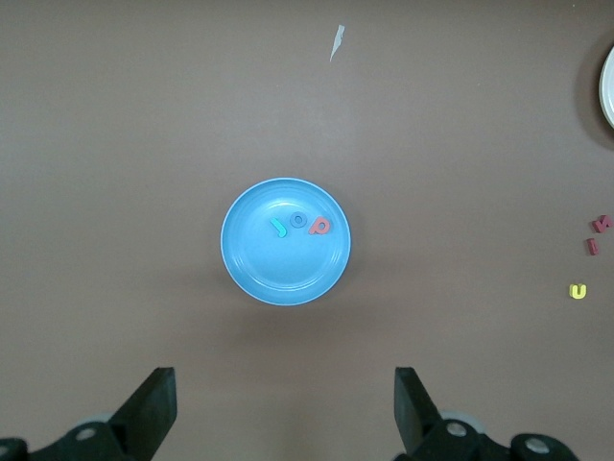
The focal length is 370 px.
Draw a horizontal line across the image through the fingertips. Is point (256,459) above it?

no

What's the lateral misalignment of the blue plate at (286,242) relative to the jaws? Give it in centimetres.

2.7 to the left

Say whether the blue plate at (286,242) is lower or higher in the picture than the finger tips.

higher

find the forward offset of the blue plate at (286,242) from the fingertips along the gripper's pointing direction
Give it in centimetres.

42.2

